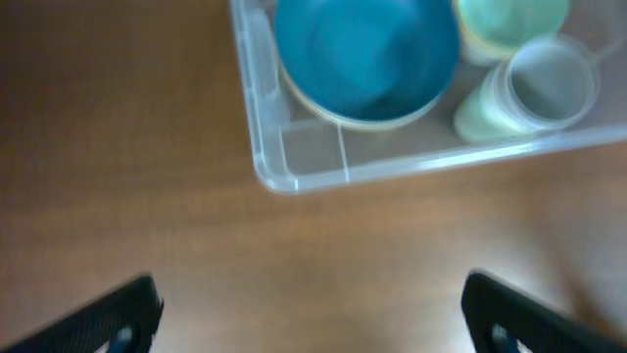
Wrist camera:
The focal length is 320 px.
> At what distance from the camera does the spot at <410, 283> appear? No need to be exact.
Estimated at 15 in.
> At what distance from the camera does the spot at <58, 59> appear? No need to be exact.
Estimated at 16 in.
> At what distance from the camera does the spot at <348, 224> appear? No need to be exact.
Estimated at 16 in.
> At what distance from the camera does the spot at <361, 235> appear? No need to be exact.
Estimated at 15 in.
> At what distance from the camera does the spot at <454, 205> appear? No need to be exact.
Estimated at 16 in.
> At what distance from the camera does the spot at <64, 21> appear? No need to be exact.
Estimated at 16 in.
